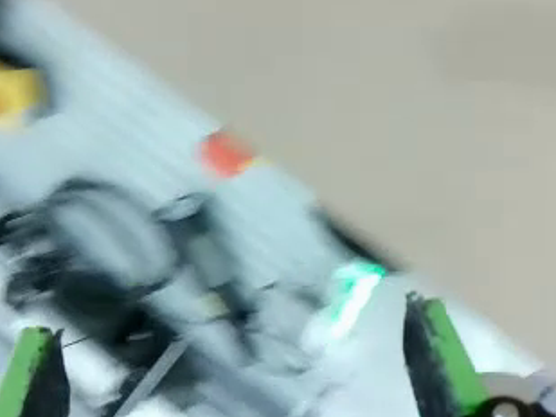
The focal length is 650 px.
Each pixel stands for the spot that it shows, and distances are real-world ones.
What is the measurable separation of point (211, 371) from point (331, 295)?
0.355m

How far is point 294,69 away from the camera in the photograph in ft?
1.141

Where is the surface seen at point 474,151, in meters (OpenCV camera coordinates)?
(0.104, -0.029, 0.331)

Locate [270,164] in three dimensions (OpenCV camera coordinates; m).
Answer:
(-0.004, -0.027, 0.405)

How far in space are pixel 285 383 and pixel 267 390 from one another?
56 mm

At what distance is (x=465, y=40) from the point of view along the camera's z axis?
0.291 m

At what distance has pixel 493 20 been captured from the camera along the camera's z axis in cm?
27.8

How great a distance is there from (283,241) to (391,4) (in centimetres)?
40.4

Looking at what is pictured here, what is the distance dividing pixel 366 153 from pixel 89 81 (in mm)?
396

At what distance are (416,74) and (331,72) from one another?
4.7 cm

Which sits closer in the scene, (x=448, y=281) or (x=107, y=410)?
(x=448, y=281)

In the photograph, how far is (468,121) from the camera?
320mm

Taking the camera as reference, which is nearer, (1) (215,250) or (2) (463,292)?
(2) (463,292)

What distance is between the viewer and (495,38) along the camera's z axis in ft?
0.929

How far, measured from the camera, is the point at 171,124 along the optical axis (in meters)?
0.639

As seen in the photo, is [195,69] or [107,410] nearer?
[195,69]

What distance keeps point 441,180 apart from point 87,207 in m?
0.560

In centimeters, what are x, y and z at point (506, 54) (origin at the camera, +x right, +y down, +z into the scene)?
(10.8, -7.1, 28.6)

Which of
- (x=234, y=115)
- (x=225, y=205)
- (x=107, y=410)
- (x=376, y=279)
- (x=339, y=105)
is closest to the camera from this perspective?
(x=339, y=105)

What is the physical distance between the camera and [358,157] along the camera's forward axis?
0.370 meters

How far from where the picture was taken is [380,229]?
0.399 m

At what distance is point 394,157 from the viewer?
0.358 meters

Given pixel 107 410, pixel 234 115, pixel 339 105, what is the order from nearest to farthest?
pixel 339 105 → pixel 234 115 → pixel 107 410
